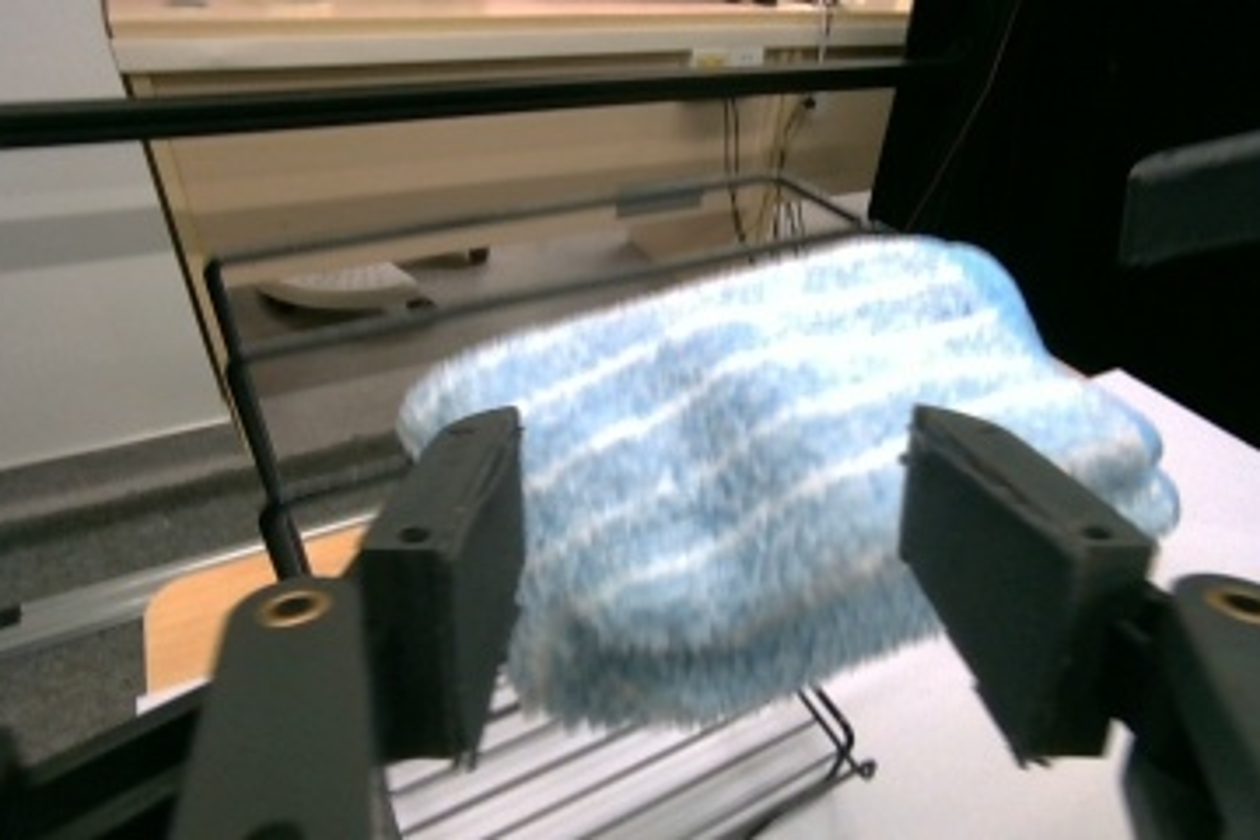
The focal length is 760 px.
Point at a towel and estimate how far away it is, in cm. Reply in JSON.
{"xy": [733, 460], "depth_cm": 13.2}
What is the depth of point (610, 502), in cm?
12.5
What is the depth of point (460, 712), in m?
0.073
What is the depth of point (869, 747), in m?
0.389
